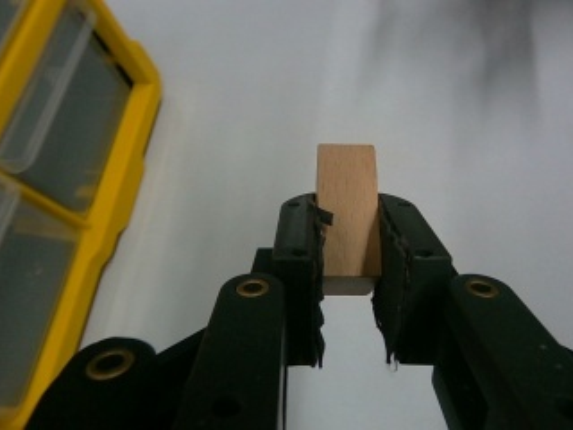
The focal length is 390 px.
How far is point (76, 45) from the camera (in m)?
0.224
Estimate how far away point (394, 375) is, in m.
0.226
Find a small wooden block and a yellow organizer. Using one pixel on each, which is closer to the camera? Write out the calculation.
Small wooden block: pixel (346, 178), depth ≈ 9.3 cm
Yellow organizer: pixel (45, 81), depth ≈ 20.7 cm
Depths: 9.3 < 20.7
Answer: small wooden block
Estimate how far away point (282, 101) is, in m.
0.309
